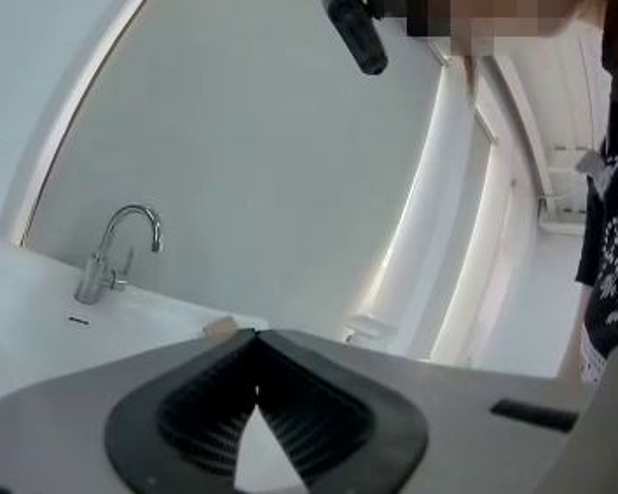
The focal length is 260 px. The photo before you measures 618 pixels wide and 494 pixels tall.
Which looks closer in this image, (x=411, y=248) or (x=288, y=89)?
(x=288, y=89)

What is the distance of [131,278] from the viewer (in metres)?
0.72

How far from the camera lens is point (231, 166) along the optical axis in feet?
2.75

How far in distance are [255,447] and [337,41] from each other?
1.40 meters

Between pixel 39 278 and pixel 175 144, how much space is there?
21.36 inches

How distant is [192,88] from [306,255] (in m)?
0.79

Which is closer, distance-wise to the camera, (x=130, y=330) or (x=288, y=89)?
(x=130, y=330)

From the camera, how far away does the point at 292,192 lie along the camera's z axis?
1018mm

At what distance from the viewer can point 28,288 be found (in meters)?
0.37

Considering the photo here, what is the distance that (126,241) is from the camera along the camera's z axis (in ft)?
2.26

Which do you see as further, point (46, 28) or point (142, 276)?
point (142, 276)

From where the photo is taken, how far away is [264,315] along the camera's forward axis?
108.6 centimetres

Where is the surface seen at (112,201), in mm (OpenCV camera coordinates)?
(-578, -121, 632)

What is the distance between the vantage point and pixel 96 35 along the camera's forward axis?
1.306ft

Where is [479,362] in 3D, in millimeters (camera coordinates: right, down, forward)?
(1840, 1260, 2632)

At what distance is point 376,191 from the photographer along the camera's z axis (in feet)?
4.34

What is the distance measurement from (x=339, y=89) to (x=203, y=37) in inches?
24.51

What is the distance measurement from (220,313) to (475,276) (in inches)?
88.97

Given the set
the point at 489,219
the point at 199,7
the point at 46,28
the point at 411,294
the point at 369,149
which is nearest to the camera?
the point at 46,28

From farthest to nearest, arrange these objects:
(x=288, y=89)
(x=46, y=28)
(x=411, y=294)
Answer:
1. (x=411, y=294)
2. (x=288, y=89)
3. (x=46, y=28)

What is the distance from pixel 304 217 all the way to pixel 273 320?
1.510 feet

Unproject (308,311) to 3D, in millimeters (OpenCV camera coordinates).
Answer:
(0, 300, 1232)

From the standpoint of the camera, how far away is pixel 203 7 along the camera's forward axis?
2.034 ft
